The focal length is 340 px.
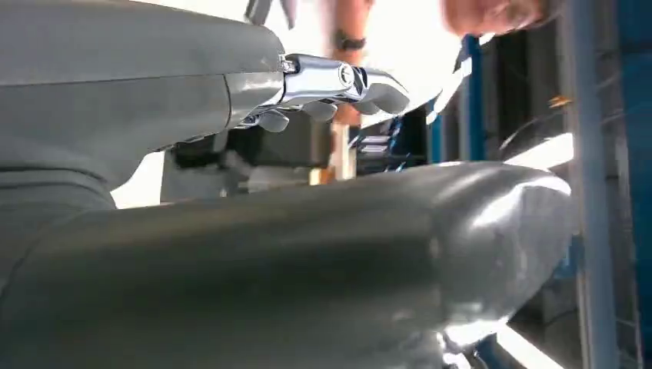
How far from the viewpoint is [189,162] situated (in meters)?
1.253
